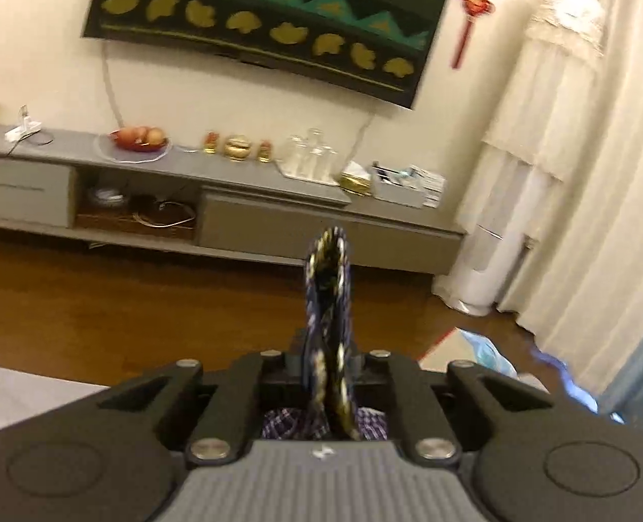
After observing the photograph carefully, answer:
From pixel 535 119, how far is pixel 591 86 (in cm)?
37.3

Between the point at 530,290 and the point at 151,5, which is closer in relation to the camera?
the point at 151,5

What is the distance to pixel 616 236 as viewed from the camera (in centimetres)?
132.7

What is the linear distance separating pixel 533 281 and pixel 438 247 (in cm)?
59.8

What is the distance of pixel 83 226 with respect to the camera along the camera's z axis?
1181 millimetres

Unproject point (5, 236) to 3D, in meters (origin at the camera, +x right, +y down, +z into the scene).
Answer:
(-1.331, -0.093, 1.196)

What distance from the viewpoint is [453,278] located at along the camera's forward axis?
1795 millimetres

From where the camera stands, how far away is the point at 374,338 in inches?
56.14

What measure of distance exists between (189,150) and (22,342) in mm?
954

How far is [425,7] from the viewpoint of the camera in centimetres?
131.6

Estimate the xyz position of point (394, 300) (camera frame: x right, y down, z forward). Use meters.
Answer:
(0.332, 0.179, 1.720)

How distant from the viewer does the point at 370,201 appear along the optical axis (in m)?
1.609

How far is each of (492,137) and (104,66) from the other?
1712mm

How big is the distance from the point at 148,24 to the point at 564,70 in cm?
171.7

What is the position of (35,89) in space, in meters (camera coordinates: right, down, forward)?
(-1.156, -0.682, 1.102)

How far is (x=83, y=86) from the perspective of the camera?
118.2 centimetres

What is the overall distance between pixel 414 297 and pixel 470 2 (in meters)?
1.488

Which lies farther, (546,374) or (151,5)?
(546,374)

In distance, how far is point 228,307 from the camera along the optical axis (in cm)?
135.7

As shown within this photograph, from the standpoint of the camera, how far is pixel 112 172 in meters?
1.273

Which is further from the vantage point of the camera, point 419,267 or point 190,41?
point 419,267
